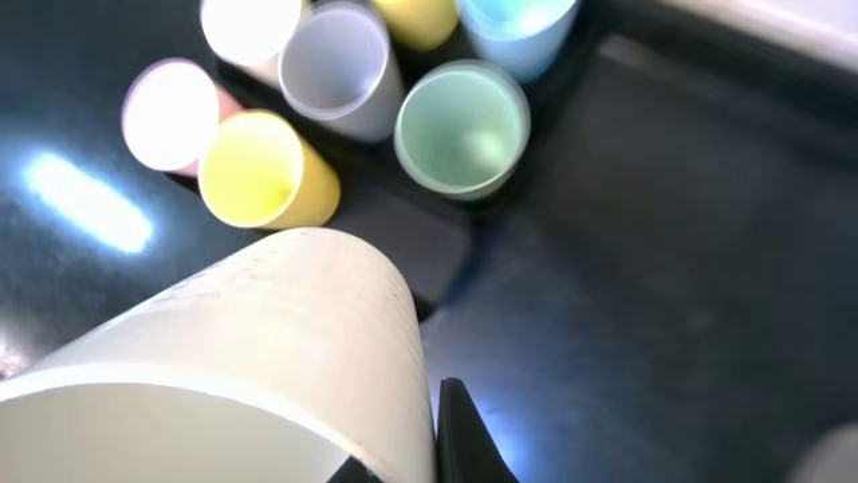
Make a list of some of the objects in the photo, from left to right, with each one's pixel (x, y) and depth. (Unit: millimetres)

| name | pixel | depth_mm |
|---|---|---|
| pink cup | [173, 112] | 298 |
| yellow cup | [259, 172] | 310 |
| gray cup | [339, 71] | 312 |
| black tray | [432, 238] | 335 |
| green cup | [463, 130] | 308 |
| blue cup | [523, 38] | 259 |

